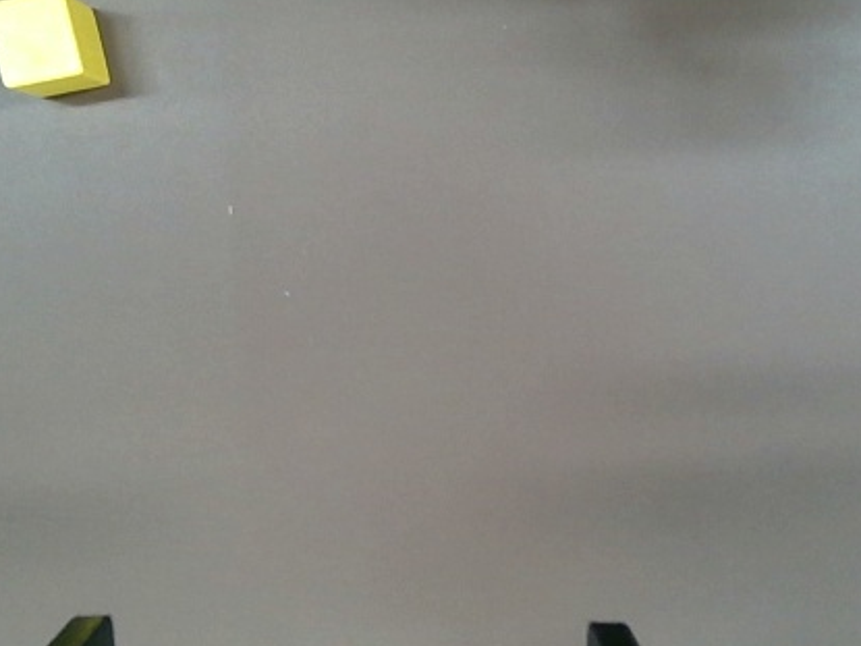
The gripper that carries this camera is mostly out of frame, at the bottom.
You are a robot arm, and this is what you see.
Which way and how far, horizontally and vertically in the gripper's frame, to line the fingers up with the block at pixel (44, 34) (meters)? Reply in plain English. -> To center the block at pixel (44, 34) on the tool axis, the gripper moves 0.203 m left and 0.209 m up.
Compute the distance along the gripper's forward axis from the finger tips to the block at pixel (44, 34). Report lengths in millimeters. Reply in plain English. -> Along the gripper's pointing direction, the block at pixel (44, 34) lies ahead of the fingertips by 335 mm.
